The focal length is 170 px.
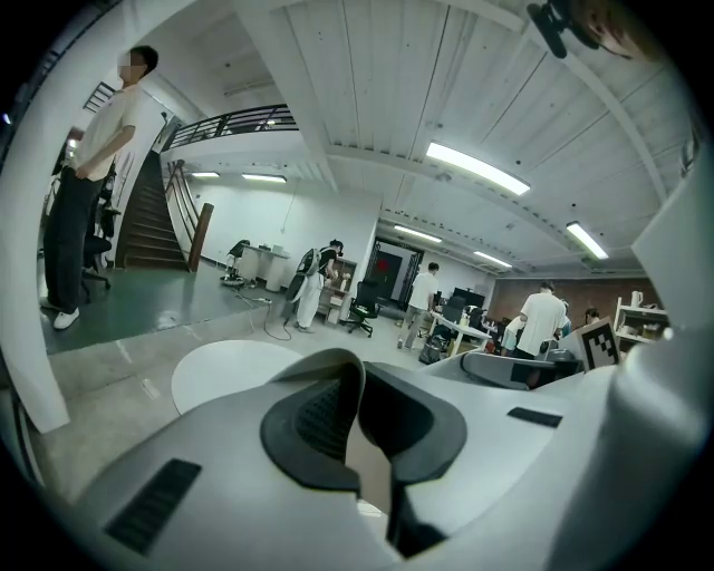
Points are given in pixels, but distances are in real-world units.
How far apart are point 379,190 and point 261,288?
313.7 cm

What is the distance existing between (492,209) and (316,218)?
353.1 cm

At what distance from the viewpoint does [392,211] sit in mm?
4073

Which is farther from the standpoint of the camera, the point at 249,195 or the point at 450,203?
the point at 249,195

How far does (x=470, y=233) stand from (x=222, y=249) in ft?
21.021

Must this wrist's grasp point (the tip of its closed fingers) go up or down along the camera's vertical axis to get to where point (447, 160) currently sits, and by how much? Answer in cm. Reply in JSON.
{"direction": "up", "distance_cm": 132.0}

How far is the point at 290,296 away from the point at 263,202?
112.00 inches

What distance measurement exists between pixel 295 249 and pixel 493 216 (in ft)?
13.688

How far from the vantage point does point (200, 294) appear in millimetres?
1706

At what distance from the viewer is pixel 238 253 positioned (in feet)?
11.029

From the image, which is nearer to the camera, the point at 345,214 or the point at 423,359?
the point at 423,359

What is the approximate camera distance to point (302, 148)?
7.341ft

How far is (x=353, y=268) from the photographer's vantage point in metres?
3.384

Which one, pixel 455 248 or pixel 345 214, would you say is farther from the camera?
pixel 455 248

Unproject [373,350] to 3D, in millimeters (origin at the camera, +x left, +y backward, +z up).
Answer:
(-304, -2612, -1108)

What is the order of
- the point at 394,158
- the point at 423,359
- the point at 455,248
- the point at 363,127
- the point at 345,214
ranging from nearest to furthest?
the point at 363,127
the point at 394,158
the point at 423,359
the point at 345,214
the point at 455,248

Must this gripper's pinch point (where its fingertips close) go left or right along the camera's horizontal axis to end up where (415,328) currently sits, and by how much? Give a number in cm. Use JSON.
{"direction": "right", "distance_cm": 115.7}

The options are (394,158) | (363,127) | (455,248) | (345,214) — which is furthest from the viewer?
(455,248)

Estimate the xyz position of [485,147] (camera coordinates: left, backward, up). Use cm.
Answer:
(-152.8, -133.8, 157.5)

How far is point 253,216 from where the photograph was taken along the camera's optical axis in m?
3.639

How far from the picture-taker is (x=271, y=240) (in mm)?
3615

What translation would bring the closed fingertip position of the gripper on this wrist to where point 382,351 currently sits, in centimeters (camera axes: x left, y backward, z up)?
(-45.1, -255.1, -109.9)

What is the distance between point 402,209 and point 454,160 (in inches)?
97.22

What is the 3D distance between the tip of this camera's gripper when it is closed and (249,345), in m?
0.706

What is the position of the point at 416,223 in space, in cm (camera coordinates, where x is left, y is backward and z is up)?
(-161.7, -409.8, 154.0)

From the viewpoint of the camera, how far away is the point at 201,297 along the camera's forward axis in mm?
1655

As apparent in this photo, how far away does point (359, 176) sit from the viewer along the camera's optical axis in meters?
2.938
